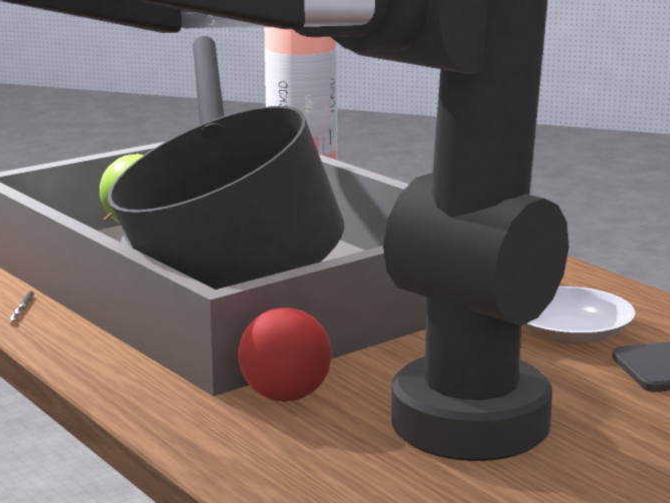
How far back is the bowl @ (x=581, y=316) relative to the ball @ (x=284, y=354), as seen by the camera?
0.179 meters.
camera to the pot @ (x=241, y=214) distance pls
1.035 meters.
How far away from the viewer does the surface at (x=371, y=217) sit?
1.280 meters.
how far away is the surface at (x=328, y=46) from the camera in this shot
1.446 meters.
how far between the bowl @ (x=581, y=316) and the ball @ (x=284, y=354)
0.297 meters.
